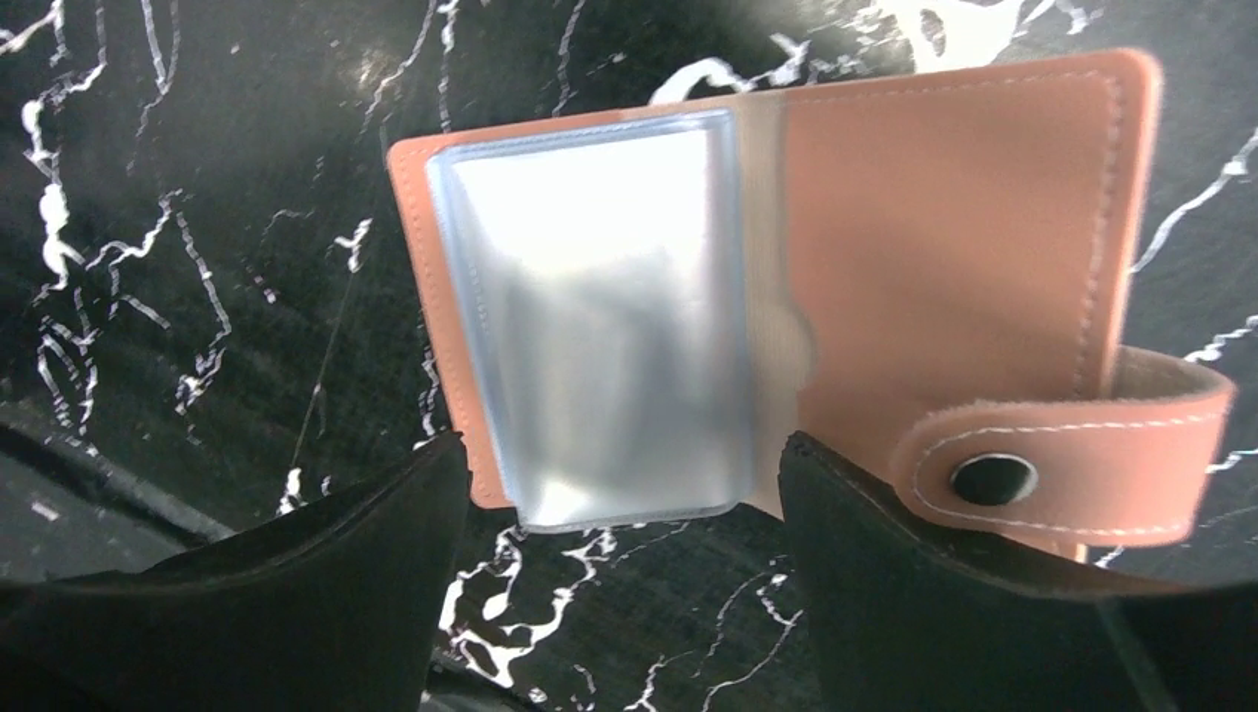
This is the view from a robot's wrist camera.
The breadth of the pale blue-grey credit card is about 3 inches.
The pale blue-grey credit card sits 6 inches from the camera.
